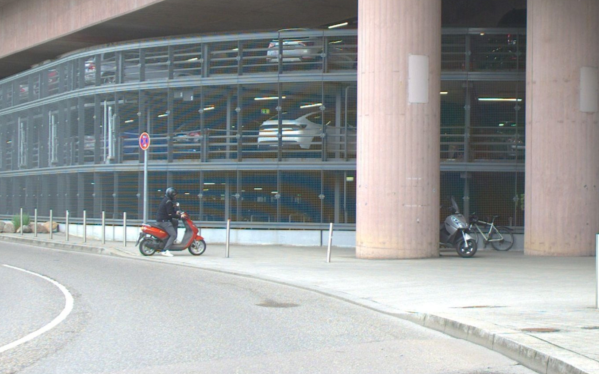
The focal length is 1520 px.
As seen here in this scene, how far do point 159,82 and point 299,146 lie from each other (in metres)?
6.02

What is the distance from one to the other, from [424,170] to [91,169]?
19790mm

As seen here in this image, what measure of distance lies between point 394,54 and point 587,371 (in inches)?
949

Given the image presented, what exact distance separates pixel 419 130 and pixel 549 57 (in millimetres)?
4592

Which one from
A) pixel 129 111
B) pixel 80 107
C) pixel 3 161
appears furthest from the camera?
pixel 3 161

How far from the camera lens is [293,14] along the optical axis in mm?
51223

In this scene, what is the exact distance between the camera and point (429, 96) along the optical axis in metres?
35.5

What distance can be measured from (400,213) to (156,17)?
19.9 meters

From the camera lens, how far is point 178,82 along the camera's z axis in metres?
47.8

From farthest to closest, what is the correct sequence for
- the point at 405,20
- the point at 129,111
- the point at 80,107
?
the point at 80,107, the point at 129,111, the point at 405,20

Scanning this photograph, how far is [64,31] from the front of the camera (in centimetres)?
6161

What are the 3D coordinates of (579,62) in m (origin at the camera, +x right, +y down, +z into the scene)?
(6.93, -3.06, 37.50)

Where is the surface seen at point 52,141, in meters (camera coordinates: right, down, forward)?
(-9.35, -1.74, 57.41)

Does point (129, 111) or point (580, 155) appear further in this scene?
point (129, 111)

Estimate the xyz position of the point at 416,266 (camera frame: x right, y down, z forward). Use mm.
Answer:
(2461, 1673, 31941)

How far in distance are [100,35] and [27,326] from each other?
4172 cm

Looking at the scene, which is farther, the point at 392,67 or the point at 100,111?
the point at 100,111

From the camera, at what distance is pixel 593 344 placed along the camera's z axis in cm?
1398

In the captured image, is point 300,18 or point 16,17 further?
point 16,17

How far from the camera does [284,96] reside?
51.7 m

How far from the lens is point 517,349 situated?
14136mm

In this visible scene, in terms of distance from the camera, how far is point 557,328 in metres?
15.7

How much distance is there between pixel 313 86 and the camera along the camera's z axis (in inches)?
1841
